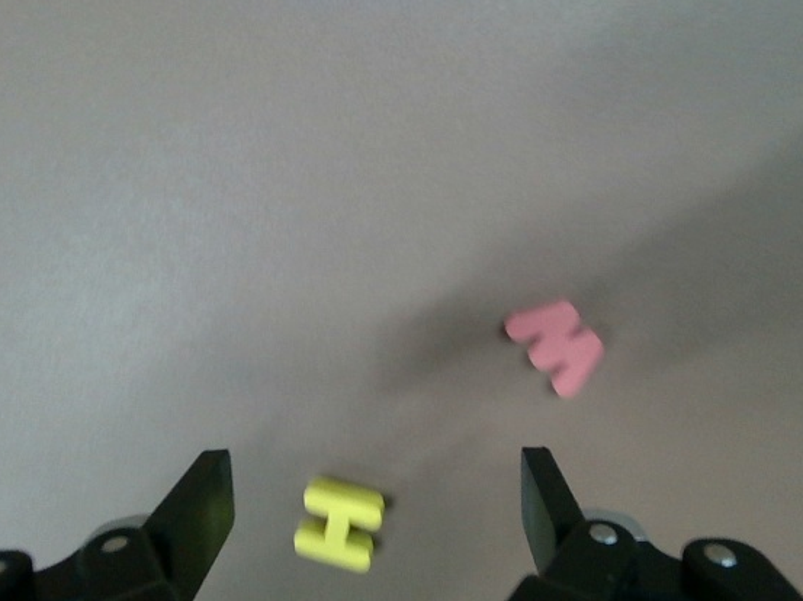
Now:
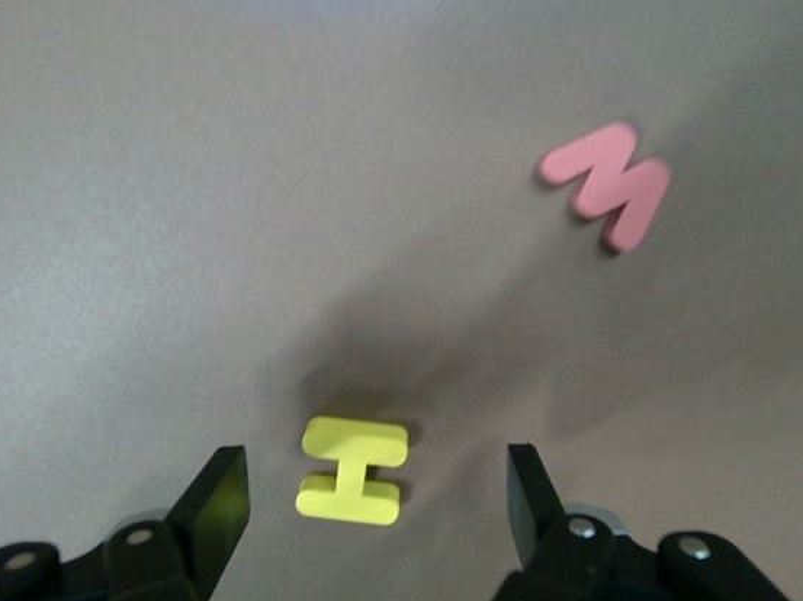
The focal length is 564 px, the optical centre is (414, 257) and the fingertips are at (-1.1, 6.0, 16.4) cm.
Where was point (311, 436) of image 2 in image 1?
[310, 491]
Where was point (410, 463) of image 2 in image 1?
[384, 522]
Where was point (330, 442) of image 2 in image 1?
[324, 498]
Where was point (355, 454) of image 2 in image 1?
[341, 509]
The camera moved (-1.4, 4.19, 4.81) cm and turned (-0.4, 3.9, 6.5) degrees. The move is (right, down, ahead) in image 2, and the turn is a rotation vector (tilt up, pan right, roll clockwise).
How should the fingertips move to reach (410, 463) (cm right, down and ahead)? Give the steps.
In image 1: (384, 522)
Lens distortion: small
Corrected for the turn = (384, 522) rotated by (0.4, -3.9, -6.5) degrees = (376, 522)
Parallax in y = 522 − 463 = 59 px
Pixels from centre = 522 − 257 = 265 px
Depth = (focal length × move down − pixels from centre × move ahead) / parallax = (564 × 4.19 − 265 × 4.81) / 59 = (2363.16 − 1274.65) / 59 = 1088.51 / 59 = 18.4 cm
Right of the camera = (x − centre x) × depth / focal length = (410 − 414) × 18.4 / 564 = -0.1 cm
Down from the camera = (y − centre y) × depth / focal length = (463 − 257) × 18.4 / 564 = 6.7 cm
Offset = (right, down, depth) − fingertips = (-0.1, 6.7, 18.4) − (-1.1, 6.0, 16.4) = (1.0, 0.7, 2.0) cm
Between the fingers? no
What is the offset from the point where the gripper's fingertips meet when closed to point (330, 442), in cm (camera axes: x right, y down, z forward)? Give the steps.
In image 1: (324, 498)
Lens distortion: small
Corrected for the turn = (324, 498) rotated by (0.4, -3.9, -6.5) degrees = (313, 507)
Parallax in y = 507 − 442 = 65 px
Pixels from centre = 507 − 257 = 250 px
Depth = (focal length × move down − pixels from centre × move ahead) / parallax = (564 × 4.19 − 250 × 4.81) / 65 = (2363.16 − 1202.5) / 65 = 1160.66 / 65 = 17.9 cm
Right of the camera = (x − centre x) × depth / focal length = (330 − 414) × 17.9 / 564 = -2.7 cm
Down from the camera = (y − centre y) × depth / focal length = (442 − 257) × 17.9 / 564 = 5.9 cm
Offset = (right, down, depth) − fingertips = (-2.7, 5.9, 17.9) − (-1.1, 6.0, 16.4) = (-1.6, -0.1, 1.5) cm
Between the fingers? maybe
